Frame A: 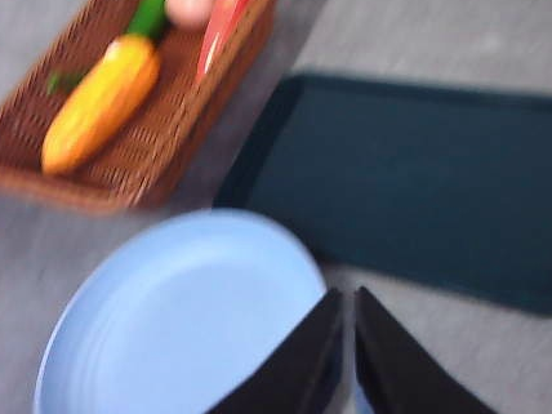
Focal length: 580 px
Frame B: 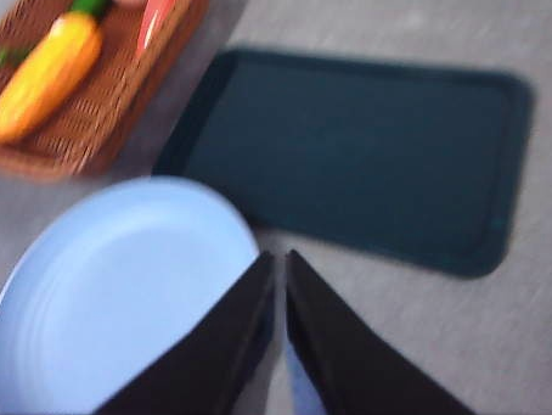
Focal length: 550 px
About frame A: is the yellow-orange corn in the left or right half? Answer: left
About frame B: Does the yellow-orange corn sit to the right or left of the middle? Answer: left
